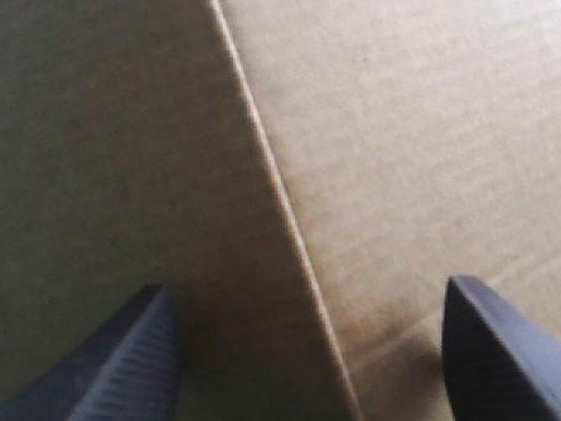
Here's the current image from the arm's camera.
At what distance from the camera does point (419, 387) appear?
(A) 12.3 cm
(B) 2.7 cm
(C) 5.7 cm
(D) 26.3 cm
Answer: (A)
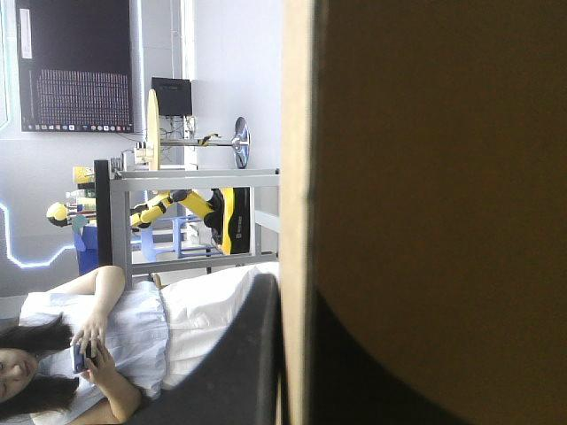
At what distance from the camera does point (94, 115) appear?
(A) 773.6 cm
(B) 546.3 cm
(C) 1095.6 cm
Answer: (B)
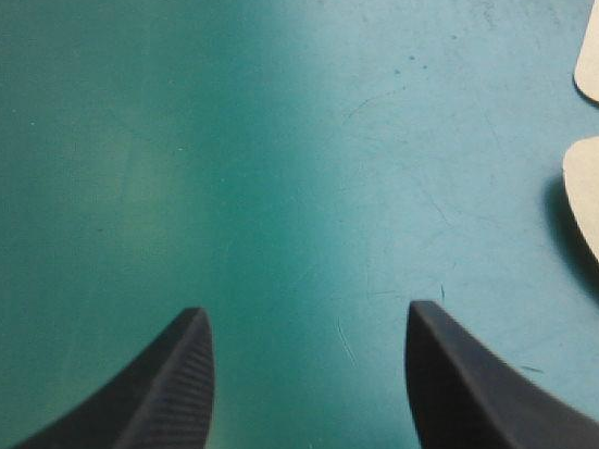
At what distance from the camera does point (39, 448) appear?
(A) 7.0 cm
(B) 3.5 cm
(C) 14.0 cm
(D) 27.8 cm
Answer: (A)
